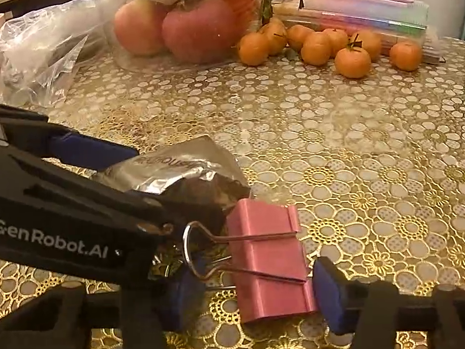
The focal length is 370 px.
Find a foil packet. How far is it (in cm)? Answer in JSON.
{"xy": [180, 166], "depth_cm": 15.7}
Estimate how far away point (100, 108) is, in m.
0.315
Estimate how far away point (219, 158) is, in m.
0.166
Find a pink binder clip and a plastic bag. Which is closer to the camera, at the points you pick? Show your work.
Pink binder clip: pixel (273, 260), depth ≈ 13.7 cm
Plastic bag: pixel (38, 49), depth ≈ 32.1 cm
Depths: 13.7 < 32.1
Closer: pink binder clip
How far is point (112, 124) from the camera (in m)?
0.291
